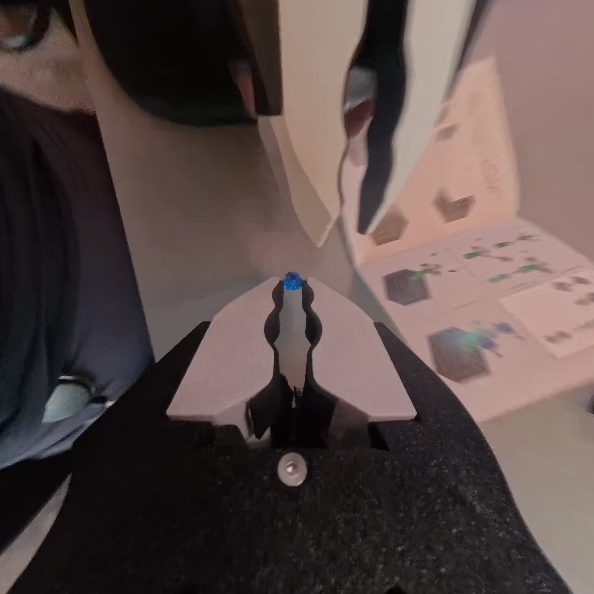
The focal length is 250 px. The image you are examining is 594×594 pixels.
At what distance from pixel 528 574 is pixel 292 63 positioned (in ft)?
0.386

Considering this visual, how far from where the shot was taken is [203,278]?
0.157 metres

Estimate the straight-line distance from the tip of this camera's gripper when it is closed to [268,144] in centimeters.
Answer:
7.5

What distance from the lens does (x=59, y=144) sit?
0.547 feet

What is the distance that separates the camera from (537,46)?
0.162 meters

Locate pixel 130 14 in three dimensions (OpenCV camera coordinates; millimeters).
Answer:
(-80, -136, 120)

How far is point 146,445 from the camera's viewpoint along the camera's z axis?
0.057 metres

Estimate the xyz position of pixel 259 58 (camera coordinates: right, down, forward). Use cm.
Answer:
(-1.0, -6.1, 6.3)

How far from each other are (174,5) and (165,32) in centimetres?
1.3

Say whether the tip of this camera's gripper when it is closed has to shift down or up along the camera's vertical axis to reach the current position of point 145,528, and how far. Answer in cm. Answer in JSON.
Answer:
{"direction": "down", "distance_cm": 4.7}

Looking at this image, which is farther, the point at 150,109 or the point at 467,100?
the point at 467,100

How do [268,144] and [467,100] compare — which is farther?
[467,100]

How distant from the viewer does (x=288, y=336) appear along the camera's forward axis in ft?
0.553

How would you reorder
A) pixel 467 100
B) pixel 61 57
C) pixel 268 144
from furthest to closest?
pixel 61 57
pixel 467 100
pixel 268 144

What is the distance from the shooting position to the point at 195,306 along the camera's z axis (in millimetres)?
159

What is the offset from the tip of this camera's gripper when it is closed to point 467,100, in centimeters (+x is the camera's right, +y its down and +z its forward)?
(11.2, -11.9, 1.5)

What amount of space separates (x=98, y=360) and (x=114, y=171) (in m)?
0.122

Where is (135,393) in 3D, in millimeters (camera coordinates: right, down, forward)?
(-44, 27, 68)

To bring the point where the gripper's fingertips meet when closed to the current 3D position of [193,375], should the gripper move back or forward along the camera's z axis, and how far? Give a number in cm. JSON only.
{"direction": "back", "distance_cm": 7.1}

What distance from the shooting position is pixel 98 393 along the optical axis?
17.9cm

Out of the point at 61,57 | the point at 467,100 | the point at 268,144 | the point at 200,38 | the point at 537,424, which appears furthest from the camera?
the point at 61,57

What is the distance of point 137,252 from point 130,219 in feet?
0.064

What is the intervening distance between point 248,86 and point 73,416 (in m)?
0.223

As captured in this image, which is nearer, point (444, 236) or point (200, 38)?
point (200, 38)

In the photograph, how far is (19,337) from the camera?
0.431 ft

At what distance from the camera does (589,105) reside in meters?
0.172
